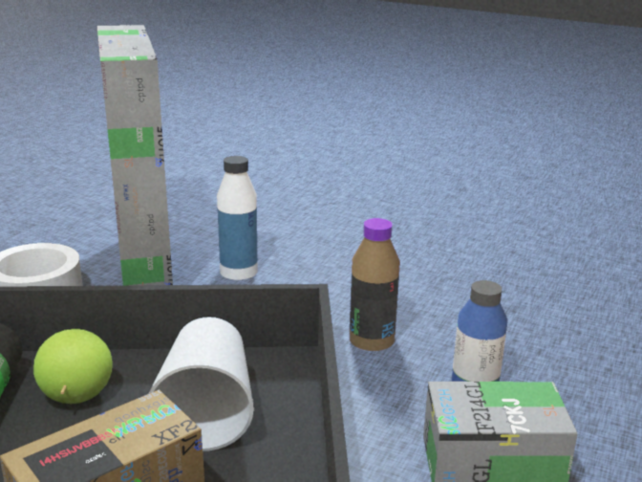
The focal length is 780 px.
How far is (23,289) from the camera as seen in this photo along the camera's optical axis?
0.808 metres

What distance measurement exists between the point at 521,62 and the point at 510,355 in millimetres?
1594

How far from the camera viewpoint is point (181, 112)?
168.1cm

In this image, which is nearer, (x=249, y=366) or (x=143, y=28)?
(x=249, y=366)

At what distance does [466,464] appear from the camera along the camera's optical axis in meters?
0.639

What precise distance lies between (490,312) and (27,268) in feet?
1.852

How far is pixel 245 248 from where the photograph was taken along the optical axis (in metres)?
0.978

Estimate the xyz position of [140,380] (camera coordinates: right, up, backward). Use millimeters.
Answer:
(-180, -139, -790)

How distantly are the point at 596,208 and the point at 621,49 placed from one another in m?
1.479

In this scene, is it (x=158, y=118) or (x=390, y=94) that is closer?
(x=158, y=118)

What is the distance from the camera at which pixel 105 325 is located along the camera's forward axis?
2.714ft

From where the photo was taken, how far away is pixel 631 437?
2.360ft

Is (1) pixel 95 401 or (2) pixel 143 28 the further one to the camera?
(2) pixel 143 28

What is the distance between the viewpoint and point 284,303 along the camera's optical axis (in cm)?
82.6

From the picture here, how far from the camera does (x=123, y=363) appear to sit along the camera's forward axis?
32.12 inches

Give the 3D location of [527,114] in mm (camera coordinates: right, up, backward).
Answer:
(469, 287, -1741)
